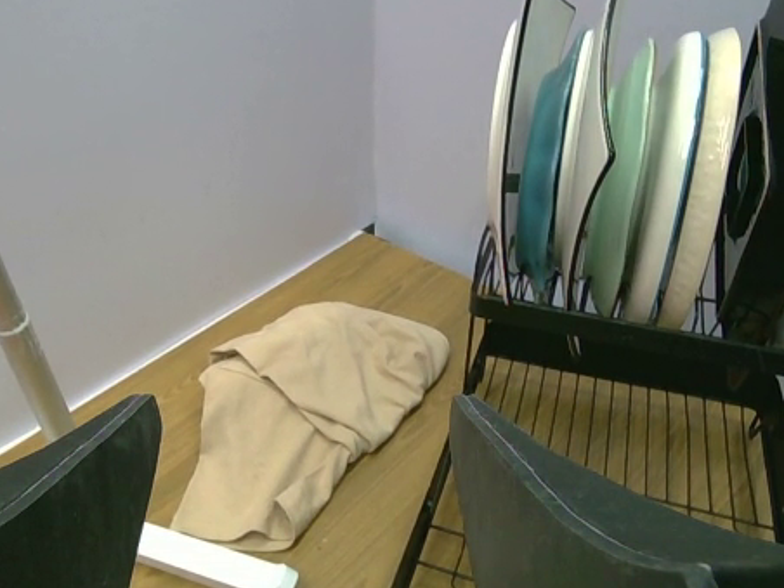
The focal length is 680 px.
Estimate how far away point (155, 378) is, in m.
0.79
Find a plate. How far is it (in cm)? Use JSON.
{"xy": [613, 209], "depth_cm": 40.4}
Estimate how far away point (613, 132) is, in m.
0.41
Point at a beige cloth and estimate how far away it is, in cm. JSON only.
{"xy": [313, 391], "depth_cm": 70.8}
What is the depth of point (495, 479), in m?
0.11
